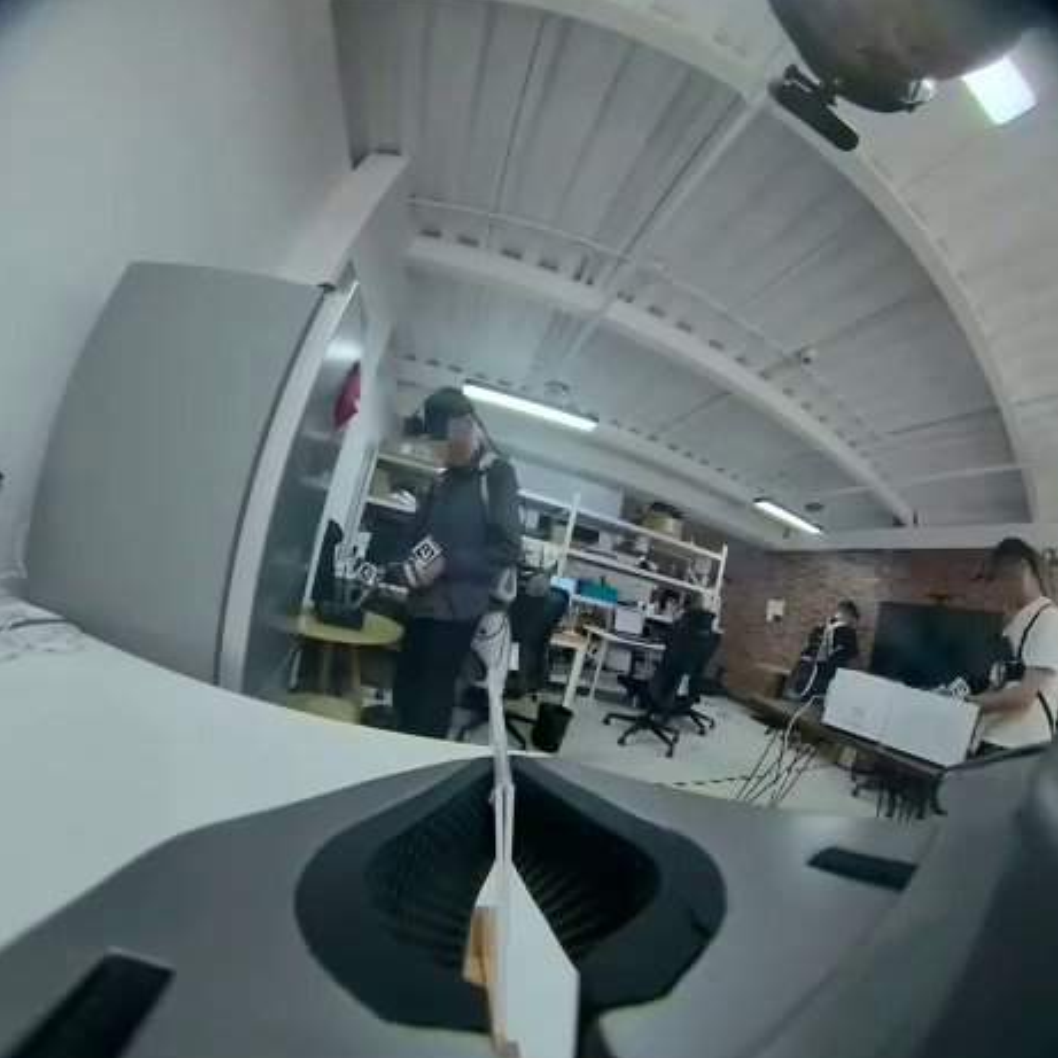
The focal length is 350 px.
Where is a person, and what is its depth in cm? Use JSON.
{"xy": [457, 542], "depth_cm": 122.7}
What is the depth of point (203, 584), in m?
0.495
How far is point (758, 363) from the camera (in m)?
1.966
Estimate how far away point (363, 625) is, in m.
1.401
